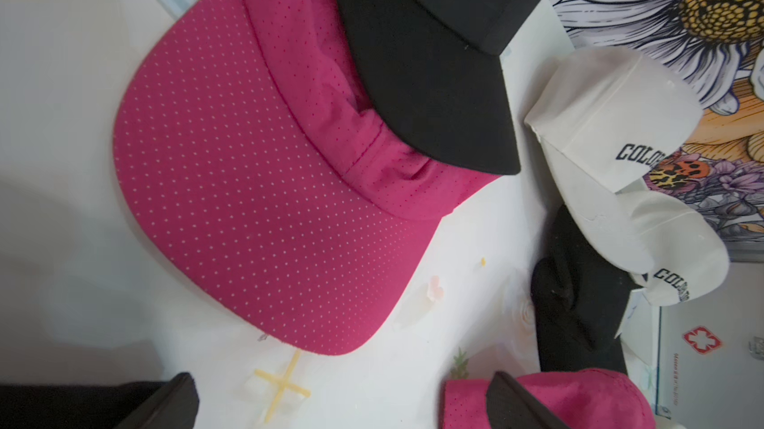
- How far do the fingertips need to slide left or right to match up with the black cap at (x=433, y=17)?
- right 5.3 cm
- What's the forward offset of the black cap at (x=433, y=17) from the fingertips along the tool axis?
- ~15.1 cm
